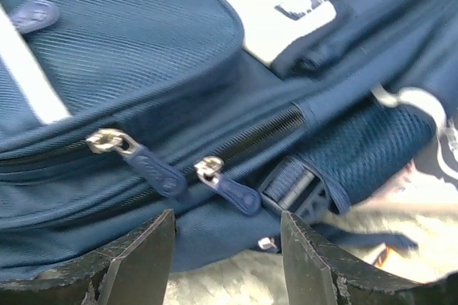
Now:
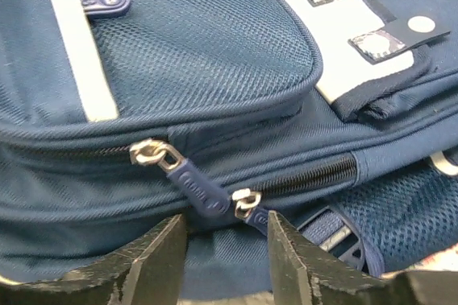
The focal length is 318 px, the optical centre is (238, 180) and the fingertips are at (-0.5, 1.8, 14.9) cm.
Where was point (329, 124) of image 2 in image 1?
[268, 83]
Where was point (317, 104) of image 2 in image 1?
[252, 67]
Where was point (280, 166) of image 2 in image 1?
[231, 130]
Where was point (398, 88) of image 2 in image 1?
[325, 39]
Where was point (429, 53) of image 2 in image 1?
[348, 2]
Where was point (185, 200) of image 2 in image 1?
[146, 182]
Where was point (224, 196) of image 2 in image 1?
[179, 174]
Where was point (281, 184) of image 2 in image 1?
[237, 145]
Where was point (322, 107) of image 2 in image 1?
[259, 69]
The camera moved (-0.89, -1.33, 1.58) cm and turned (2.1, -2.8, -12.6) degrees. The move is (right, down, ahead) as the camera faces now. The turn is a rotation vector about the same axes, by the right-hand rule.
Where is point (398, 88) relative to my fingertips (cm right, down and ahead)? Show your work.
Same point in image 1: (325, 39)
Lens distortion: small
Without the rotation = (325, 39) rotated by (-2.1, 2.8, 12.6) degrees = (368, 74)
Disparity in x = 368 − 398 = -30 px
Pixels from centre = 368 − 238 = 130 px
Depth = (focal length × move right − pixels from centre × move ahead) ÷ disparity = (318 × (-0.89) − 130 × 1.58) ÷ (-30) = (-283.02 − 205.4) ÷ (-30) = -488.42 ÷ (-30) = 16.3 cm
Right of the camera = (x − centre x) × depth ÷ focal length = (398 − 238) × 16.3 ÷ 318 = 8.2 cm
Down from the camera = (y − centre y) × depth ÷ focal length = (88 − 180) × 16.3 ÷ 318 = -4.7 cm
Offset = (right, down, depth) − fingertips = (8.2, -4.7, 16.3) − (-0.5, 1.8, 14.9) = (8.7, -6.5, 1.4) cm
If I closed now, would that point be between the fingertips? no
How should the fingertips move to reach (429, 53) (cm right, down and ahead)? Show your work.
Same point in image 1: (348, 2)
Lens distortion: small
Without the rotation = (348, 2) rotated by (-2.1, 2.8, 12.6) degrees = (399, 43)
Disparity in x = 399 − 429 = -30 px
Pixels from centre = 399 − 238 = 161 px
Depth = (focal length × move right − pixels from centre × move ahead) ÷ disparity = (318 × (-0.89) − 161 × 1.58) ÷ (-30) = (-283.02 − 254.38) ÷ (-30) = -537.4 ÷ (-30) = 17.9 cm
Right of the camera ≈ 10.9 cm
Down from the camera ≈ -7.2 cm
Offset = (right, down, depth) − fingertips = (10.9, -7.2, 17.9) − (-0.5, 1.8, 14.9) = (11.4, -9.0, 3.0) cm
If I closed now, would that point be between the fingertips? no
